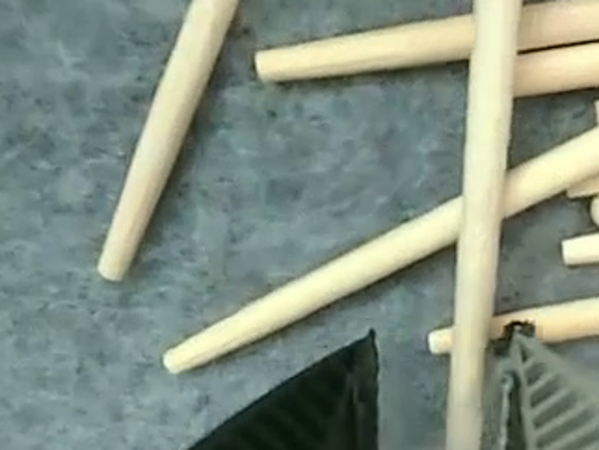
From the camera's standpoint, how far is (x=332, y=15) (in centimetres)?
11.8

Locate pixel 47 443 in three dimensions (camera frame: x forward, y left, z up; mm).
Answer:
(160, 45, -39)

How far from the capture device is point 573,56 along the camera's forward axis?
11.0cm

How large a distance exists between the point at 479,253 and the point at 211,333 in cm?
4.7

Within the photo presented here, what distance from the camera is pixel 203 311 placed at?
14.2 cm

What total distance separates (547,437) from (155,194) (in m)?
0.068

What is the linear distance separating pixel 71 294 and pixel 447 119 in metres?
0.069

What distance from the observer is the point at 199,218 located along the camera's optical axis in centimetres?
13.6

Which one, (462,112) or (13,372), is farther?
(13,372)

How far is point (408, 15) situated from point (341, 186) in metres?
0.028

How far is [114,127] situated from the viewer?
13.2cm

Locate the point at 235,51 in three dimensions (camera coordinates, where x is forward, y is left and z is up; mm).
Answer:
(123, 9, 25)

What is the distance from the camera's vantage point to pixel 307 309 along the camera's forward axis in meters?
0.133

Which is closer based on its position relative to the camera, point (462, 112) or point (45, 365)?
point (462, 112)

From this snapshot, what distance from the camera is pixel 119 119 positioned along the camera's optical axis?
0.131 metres

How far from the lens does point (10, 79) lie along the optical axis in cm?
13.2

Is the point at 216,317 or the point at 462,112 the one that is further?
the point at 216,317

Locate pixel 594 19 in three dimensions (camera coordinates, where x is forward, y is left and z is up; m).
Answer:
(0.107, -0.039, 0.027)

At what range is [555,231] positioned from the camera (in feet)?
0.407

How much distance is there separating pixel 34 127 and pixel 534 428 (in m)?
0.086
